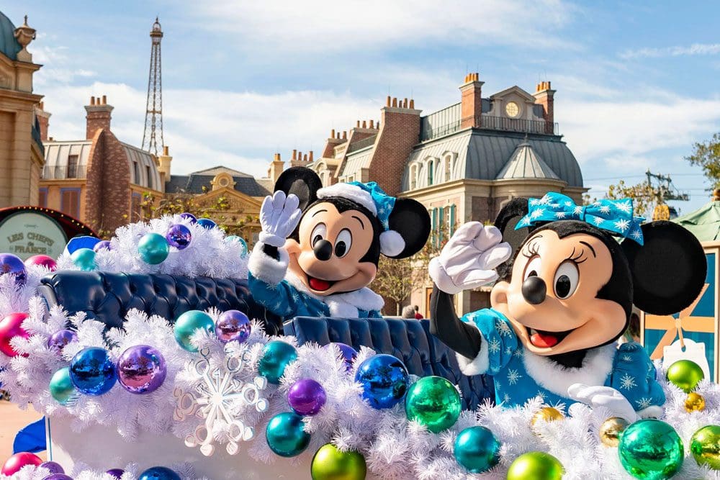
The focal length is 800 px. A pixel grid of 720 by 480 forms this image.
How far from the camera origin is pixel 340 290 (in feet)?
17.1

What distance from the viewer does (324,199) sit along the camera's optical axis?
5105mm

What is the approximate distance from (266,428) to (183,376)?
44 cm

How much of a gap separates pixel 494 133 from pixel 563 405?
25.6 metres

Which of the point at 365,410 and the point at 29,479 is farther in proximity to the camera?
the point at 29,479

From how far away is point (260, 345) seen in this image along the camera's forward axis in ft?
9.93

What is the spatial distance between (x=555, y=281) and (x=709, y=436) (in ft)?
3.28

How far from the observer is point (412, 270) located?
2581 cm

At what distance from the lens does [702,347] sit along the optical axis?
6.89m

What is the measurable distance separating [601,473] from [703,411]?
1.30 meters

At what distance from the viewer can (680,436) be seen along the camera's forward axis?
250 cm

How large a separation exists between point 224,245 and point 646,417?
3.00 metres

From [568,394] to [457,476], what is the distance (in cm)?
91

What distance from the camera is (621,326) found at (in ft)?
10.8

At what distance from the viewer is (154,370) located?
299 centimetres

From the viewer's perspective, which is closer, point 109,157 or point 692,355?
point 692,355

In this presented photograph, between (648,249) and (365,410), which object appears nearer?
(365,410)

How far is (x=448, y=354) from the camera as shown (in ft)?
15.8

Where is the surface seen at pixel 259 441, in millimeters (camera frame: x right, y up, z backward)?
(-361, -724, -2859)

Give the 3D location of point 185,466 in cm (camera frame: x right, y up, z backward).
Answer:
(-69, -89, -313)

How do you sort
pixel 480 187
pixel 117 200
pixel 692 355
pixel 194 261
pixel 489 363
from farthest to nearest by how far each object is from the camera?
1. pixel 117 200
2. pixel 480 187
3. pixel 692 355
4. pixel 194 261
5. pixel 489 363

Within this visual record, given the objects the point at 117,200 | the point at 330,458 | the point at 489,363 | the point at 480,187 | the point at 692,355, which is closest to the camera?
the point at 330,458

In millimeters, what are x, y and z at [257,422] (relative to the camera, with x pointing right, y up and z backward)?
(-372, -661, -2891)
